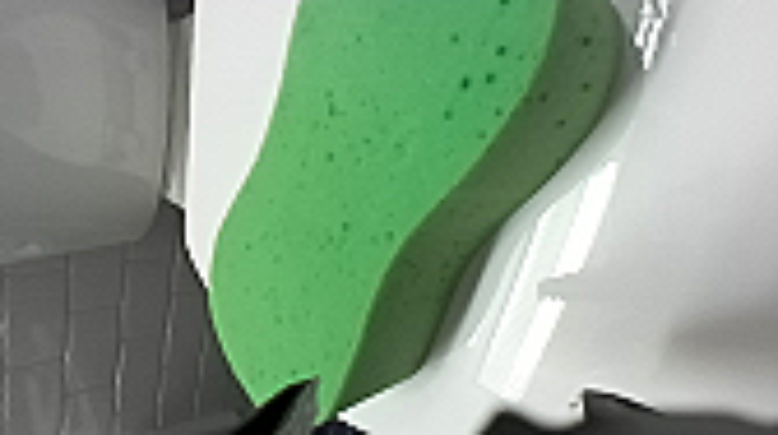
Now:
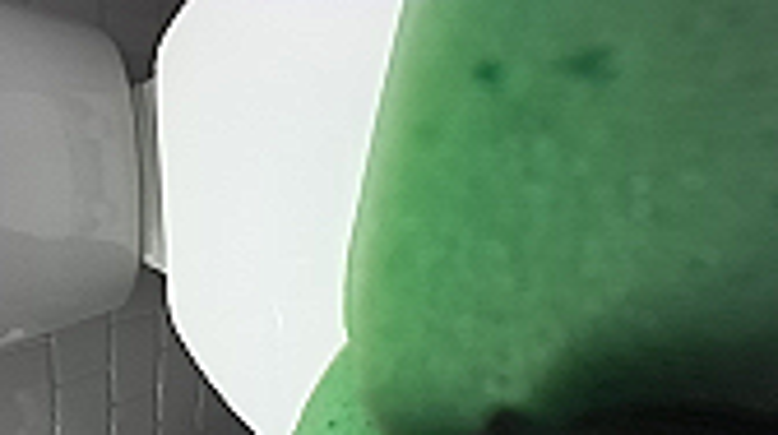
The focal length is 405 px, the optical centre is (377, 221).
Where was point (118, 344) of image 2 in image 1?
[132, 284]
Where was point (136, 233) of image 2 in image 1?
[160, 168]
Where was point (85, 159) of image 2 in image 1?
[119, 89]
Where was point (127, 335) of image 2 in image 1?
[141, 276]
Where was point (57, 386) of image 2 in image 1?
[72, 315]
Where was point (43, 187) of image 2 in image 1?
[78, 110]
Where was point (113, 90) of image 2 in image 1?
[152, 24]
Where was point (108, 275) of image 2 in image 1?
[130, 204]
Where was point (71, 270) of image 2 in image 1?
[96, 195]
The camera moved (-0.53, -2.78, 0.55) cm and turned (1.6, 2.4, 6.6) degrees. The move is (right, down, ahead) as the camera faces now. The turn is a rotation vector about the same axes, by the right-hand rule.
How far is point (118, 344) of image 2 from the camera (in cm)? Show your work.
Match in image 1: (132, 284)
Lens distortion: small
Corrected for the turn = (132, 284) rotated by (-1.6, -2.4, -6.6) degrees = (117, 327)
Disparity in y = 327 − 344 = -17 px
Pixels from centre = 327 − 221 = 106 px
Depth = (focal length × move down − pixels from centre × move ahead) / disparity = (405 × (-2.78) − 106 × 0.55) / (-17) = (-1125.9 − 58.3) / (-17) = -1184.2 / (-17) = 69.7 cm
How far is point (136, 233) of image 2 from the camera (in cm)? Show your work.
Match in image 1: (160, 168)
Lens distortion: small
Corrected for the turn = (160, 168) rotated by (-1.6, -2.4, -6.6) degrees = (134, 205)
Disparity in y = 205 − 233 = -28 px
Pixels from centre = 205 − 221 = -16 px
Depth = (focal length × move down − pixels from centre × move ahead) / disparity = (405 × (-2.78) − (-16) × 0.55) / (-28) = (-1125.9 − (-8.8)) / (-28) = -1117.1 / (-28) = 39.9 cm
